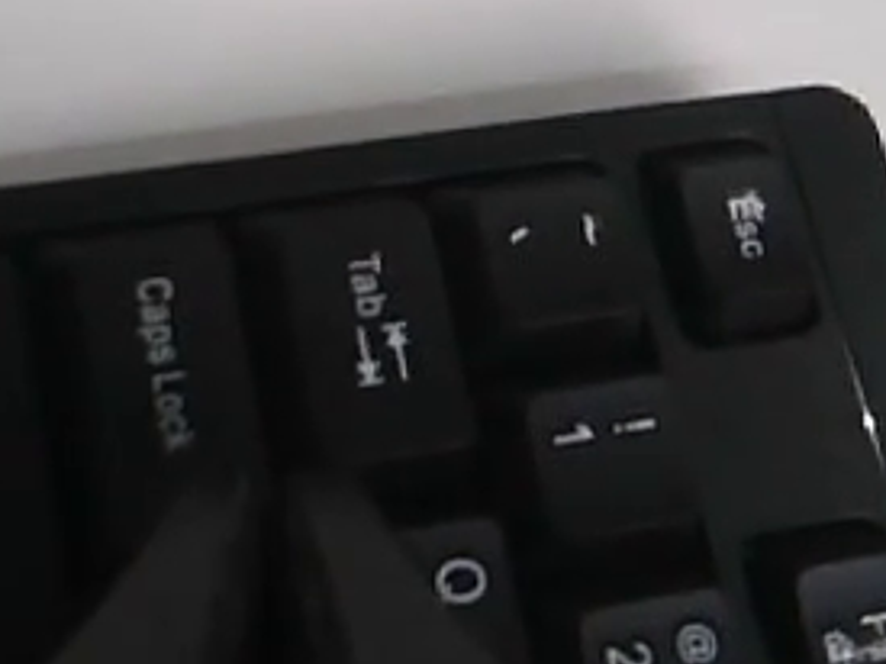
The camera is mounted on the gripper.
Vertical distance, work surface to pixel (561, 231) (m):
0.021
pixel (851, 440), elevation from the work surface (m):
0.019
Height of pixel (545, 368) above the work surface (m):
0.020
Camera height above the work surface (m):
0.151
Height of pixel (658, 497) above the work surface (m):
0.022
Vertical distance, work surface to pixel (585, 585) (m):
0.020
